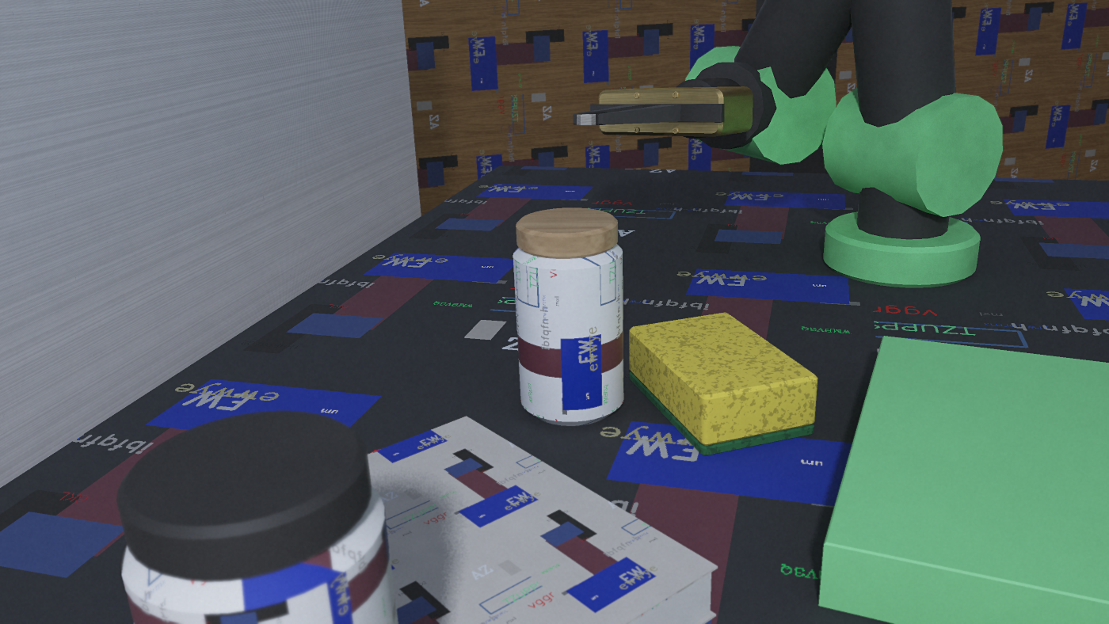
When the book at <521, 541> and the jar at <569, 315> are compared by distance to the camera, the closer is the book.
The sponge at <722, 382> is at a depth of 516 mm.
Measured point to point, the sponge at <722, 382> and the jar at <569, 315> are 94 mm apart.
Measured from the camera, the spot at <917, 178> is 716 mm away.
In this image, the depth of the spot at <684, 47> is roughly 2927 mm.
